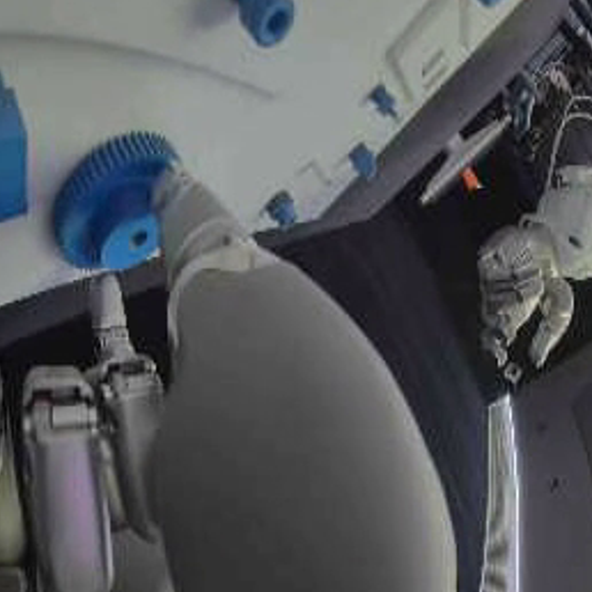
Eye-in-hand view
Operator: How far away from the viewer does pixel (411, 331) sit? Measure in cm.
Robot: 169.8 centimeters
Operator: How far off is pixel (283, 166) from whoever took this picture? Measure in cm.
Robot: 21.6 centimeters
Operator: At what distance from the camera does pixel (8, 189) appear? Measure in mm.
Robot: 48 millimeters
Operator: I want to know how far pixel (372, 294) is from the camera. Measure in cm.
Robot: 152.7 centimeters
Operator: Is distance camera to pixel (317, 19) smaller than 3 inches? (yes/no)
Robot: No
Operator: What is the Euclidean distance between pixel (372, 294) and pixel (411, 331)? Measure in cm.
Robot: 35.1 centimeters
